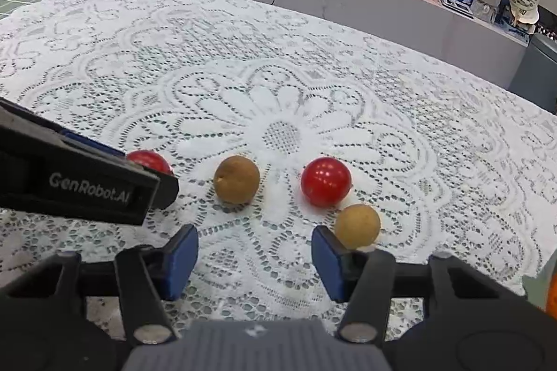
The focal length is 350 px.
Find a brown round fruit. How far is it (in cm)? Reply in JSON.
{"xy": [237, 175], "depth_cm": 19.6}
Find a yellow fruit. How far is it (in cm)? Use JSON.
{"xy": [356, 223], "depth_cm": 18.1}
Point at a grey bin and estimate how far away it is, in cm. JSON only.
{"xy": [544, 75], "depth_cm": 99.4}
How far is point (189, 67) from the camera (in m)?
0.321
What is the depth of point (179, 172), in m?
0.220
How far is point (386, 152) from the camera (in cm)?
26.4
